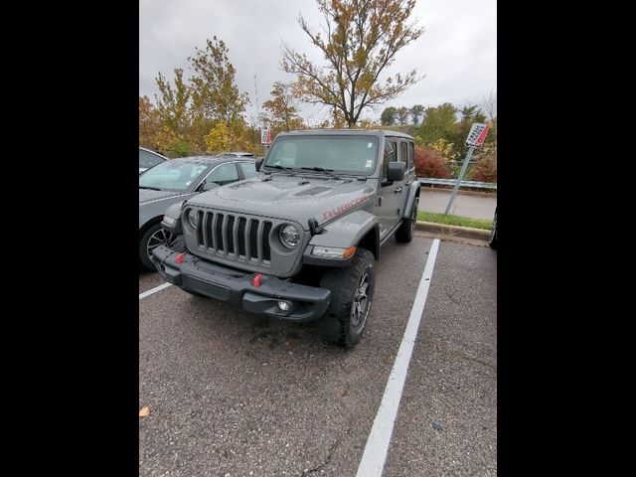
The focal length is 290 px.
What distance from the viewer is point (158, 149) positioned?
56.1 ft

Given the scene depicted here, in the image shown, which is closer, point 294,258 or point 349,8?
point 294,258

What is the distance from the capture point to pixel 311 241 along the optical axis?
2150 millimetres

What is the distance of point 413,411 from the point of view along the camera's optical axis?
203 cm

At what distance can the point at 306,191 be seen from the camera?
2.83 metres

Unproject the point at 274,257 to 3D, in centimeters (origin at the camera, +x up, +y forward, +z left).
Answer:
(-15, 221, 33)

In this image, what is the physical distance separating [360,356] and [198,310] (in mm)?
1776

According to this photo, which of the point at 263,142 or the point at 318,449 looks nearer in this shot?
the point at 318,449

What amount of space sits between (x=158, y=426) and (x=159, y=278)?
2412 mm

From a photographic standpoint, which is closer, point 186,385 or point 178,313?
point 186,385

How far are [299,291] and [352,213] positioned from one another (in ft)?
3.14

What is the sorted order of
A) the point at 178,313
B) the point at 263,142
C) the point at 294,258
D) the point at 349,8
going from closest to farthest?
1. the point at 294,258
2. the point at 178,313
3. the point at 263,142
4. the point at 349,8

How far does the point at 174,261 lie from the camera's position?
2508 mm

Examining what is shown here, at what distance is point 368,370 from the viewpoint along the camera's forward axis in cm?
240

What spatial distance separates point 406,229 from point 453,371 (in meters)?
3.21

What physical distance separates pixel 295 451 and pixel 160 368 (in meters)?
1.34

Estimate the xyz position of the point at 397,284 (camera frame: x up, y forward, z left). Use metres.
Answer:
(-0.62, 3.94, -1.07)

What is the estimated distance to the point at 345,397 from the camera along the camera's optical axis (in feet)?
6.98

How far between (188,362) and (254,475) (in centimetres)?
115

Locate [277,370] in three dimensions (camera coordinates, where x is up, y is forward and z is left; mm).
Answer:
(-1065, 2379, 326)

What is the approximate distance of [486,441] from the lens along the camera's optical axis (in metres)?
1.84

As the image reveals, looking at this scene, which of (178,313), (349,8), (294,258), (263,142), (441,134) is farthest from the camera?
(441,134)

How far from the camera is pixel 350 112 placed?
51.1 ft
